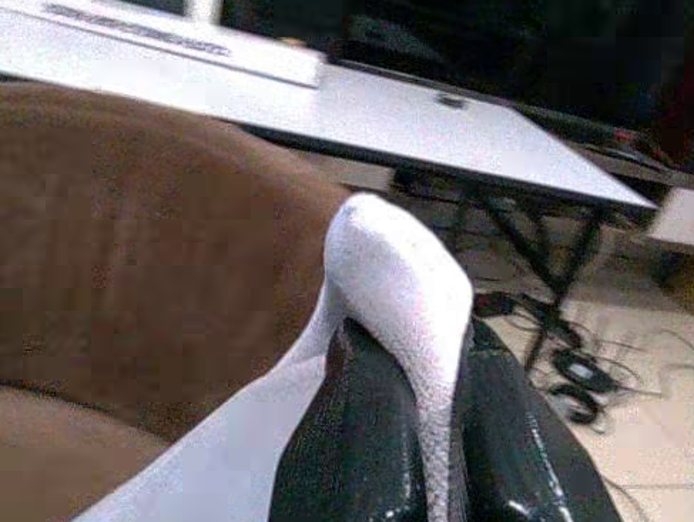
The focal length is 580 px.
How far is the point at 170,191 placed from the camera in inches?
28.01

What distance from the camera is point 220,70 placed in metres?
1.12

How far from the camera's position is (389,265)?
0.08 m

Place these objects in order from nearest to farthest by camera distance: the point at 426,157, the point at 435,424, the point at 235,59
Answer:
the point at 435,424
the point at 426,157
the point at 235,59

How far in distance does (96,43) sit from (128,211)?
0.52 meters

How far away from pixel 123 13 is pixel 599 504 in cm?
128.4

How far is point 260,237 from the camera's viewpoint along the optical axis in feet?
2.23

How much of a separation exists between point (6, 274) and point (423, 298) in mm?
763

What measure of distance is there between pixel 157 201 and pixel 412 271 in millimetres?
681

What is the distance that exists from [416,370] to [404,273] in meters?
0.01

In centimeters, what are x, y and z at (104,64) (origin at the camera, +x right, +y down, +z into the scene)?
(-39.3, -31.7, 95.6)

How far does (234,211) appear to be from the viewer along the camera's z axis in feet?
2.29

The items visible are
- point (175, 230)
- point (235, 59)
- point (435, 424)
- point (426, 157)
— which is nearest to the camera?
point (435, 424)

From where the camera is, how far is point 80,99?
0.76 meters

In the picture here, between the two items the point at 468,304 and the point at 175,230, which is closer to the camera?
the point at 468,304

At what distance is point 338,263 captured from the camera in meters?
0.08

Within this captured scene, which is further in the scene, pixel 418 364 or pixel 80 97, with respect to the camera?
pixel 80 97

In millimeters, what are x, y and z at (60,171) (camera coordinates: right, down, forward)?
(-349, -108, 713)

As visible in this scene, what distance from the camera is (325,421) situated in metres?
0.07

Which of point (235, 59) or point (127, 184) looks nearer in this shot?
point (127, 184)

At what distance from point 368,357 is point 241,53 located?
1183 mm

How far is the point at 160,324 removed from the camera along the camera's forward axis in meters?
0.70

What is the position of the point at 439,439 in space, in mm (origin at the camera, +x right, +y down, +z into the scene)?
(11, 21, 68)
